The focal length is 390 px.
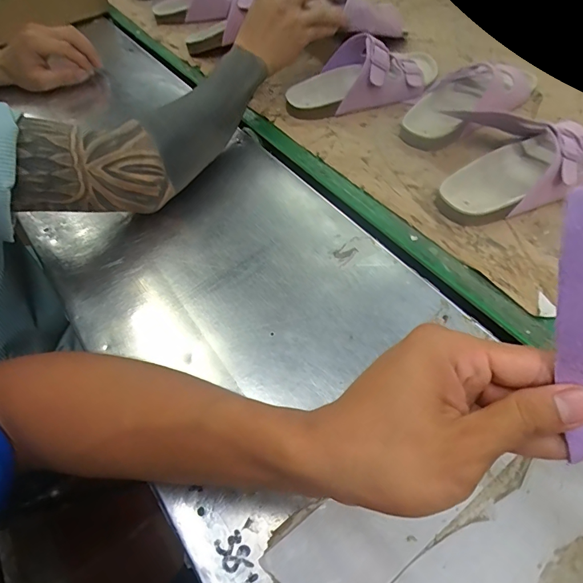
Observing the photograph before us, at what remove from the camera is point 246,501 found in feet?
0.922

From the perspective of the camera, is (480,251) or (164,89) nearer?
(480,251)

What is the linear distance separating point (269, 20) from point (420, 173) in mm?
276

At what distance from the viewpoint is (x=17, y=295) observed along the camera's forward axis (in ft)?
1.534

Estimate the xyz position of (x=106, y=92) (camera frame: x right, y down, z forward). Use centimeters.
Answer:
(-30.2, -32.5, 64.1)

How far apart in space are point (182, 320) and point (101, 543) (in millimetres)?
883

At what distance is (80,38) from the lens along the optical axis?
585mm

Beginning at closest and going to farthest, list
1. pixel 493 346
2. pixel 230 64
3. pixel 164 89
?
pixel 493 346 → pixel 230 64 → pixel 164 89

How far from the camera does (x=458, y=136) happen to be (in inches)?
20.37

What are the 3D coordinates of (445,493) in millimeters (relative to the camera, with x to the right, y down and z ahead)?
(68, 89, 172)

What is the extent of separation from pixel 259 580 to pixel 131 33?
2.761ft

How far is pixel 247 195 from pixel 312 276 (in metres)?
0.141

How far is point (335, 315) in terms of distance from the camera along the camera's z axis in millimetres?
363

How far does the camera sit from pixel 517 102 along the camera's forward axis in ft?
1.770

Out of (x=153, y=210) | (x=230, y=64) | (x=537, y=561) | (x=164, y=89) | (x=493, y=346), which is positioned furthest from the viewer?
(x=164, y=89)

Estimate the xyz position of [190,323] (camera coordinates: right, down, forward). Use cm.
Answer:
(-9.3, 2.9, 36.2)

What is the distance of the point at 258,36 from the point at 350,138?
0.573 feet

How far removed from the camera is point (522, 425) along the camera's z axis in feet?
0.576

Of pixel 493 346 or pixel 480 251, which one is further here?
pixel 480 251

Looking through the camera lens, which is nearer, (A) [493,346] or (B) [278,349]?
(A) [493,346]

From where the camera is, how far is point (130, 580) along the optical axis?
0.904 meters

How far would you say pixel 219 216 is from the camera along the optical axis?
43.9 cm

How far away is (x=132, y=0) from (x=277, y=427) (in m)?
0.956
